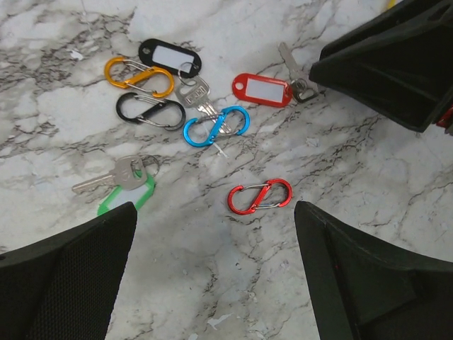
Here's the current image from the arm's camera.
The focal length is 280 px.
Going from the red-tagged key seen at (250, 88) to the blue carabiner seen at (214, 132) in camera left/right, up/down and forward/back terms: 2.8 cm left, 3.7 cm down and 1.1 cm back.
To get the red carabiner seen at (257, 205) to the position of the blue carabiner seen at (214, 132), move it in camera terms 3.2 cm left, 5.5 cm up and 0.4 cm back.
